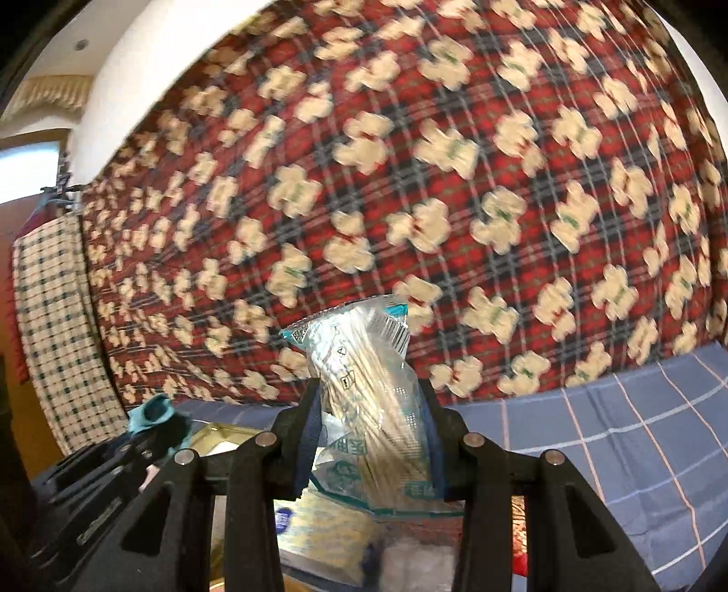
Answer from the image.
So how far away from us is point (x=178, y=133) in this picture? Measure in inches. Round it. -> 14 inches
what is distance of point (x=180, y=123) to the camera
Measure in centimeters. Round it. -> 35 centimeters
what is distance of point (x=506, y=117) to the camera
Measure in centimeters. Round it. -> 24 centimeters
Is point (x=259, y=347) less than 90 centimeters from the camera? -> yep
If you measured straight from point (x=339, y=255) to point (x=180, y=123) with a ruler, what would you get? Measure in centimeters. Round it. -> 43 centimeters
